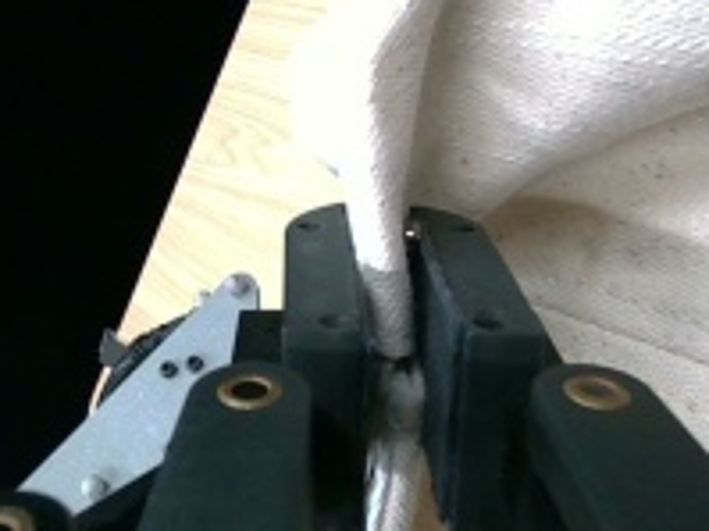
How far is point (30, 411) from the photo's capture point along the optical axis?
1.33 meters

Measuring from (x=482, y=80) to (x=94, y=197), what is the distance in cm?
120.9

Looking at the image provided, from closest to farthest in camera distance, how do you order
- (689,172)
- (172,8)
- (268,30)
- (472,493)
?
(472,493) < (689,172) < (268,30) < (172,8)

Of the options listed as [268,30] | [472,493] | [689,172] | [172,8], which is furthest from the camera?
[172,8]

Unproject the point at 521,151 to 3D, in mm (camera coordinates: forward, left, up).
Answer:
(148, -32, 22)

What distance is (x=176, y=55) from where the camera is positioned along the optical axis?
1247 mm

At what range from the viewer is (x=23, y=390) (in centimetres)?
130.9

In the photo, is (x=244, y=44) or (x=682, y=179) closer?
(x=682, y=179)

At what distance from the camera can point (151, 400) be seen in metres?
0.21

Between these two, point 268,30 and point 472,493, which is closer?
point 472,493

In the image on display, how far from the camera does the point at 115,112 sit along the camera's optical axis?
1219mm

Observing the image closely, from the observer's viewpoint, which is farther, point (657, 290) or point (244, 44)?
point (244, 44)

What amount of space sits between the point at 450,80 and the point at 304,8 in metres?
0.45

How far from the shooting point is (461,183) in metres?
0.15

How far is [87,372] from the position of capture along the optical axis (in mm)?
1372

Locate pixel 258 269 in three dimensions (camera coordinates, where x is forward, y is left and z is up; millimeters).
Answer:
(512, 64, -2)

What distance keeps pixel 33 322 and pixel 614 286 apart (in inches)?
48.73

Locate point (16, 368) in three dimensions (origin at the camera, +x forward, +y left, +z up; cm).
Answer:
(128.4, 57.0, -17.3)

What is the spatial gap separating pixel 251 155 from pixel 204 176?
5.1 centimetres

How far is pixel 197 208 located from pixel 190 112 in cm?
78.5

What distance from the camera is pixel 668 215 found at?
0.606 feet

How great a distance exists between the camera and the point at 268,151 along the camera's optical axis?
0.53 metres

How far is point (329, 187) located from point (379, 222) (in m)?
0.38
